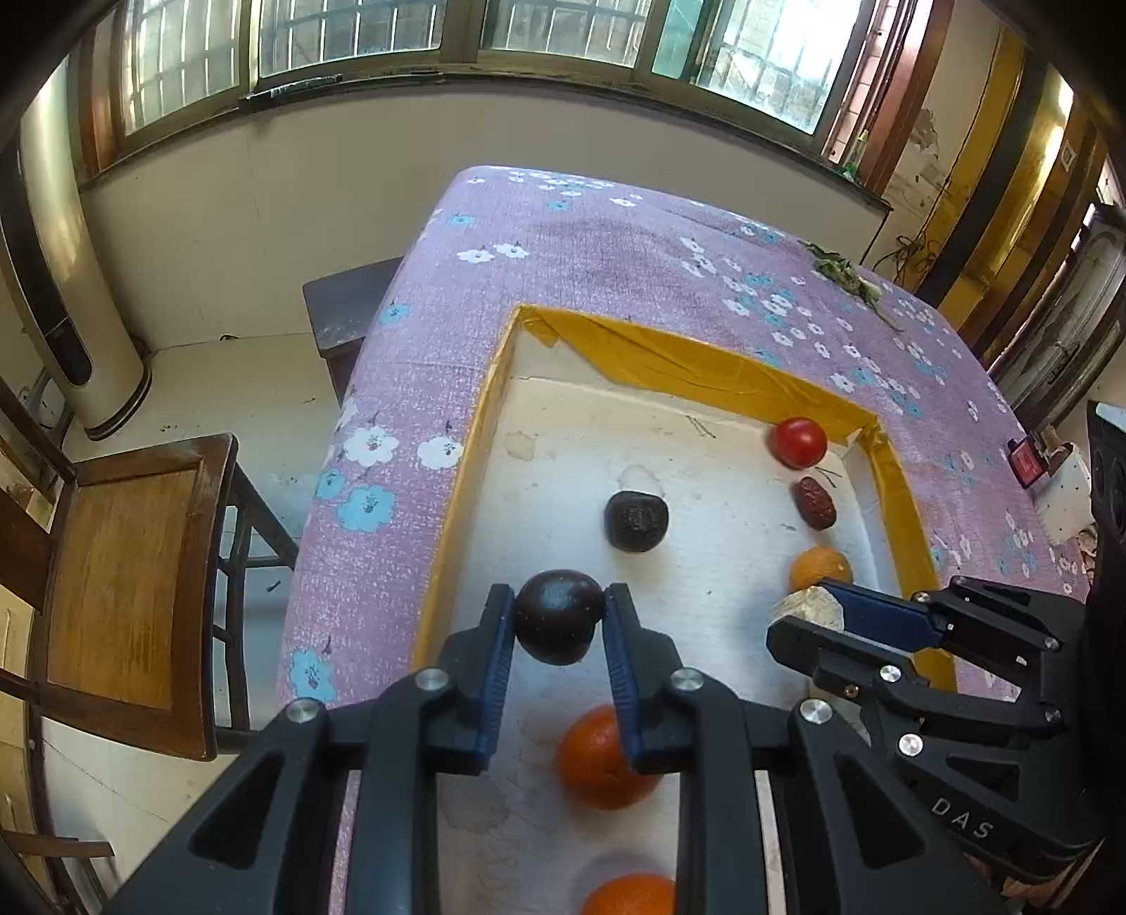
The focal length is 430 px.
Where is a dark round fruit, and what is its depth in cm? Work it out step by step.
Location: (561, 604)
Endpoints: (517, 596), (593, 631)
Apparent size = sqrt((593 - 517)^2 + (631 - 596)^2) = 84 px
Actual size: about 2.3 cm
Depth = focal length * actual size / apparent size = 430 * 2.3 / 84 = 11.8 cm
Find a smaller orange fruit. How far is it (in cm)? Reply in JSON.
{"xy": [592, 767], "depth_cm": 10.3}
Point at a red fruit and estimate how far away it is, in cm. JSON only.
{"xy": [799, 443], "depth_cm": 20.7}
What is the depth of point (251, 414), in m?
1.064
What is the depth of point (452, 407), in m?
0.203
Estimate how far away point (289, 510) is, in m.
0.933
